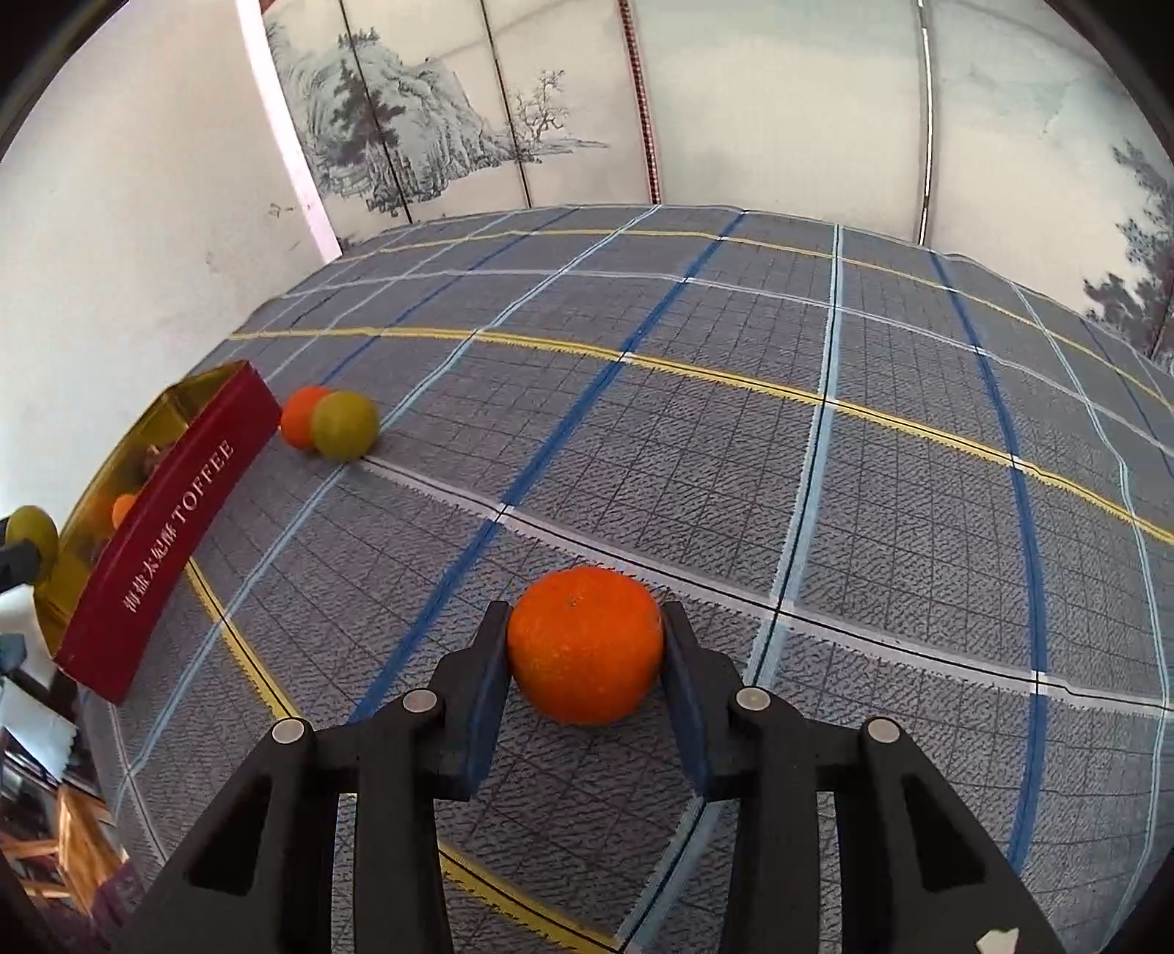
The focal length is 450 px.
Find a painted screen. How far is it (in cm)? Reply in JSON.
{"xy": [441, 147], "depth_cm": 97.5}
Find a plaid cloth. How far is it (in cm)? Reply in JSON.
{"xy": [808, 478], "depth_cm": 15.7}
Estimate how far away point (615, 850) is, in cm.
9.0
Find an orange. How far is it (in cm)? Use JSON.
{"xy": [585, 644], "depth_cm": 9.3}
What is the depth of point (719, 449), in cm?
17.4
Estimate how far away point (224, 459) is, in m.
0.214
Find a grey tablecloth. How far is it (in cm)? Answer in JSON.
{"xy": [734, 412], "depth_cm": 18.7}
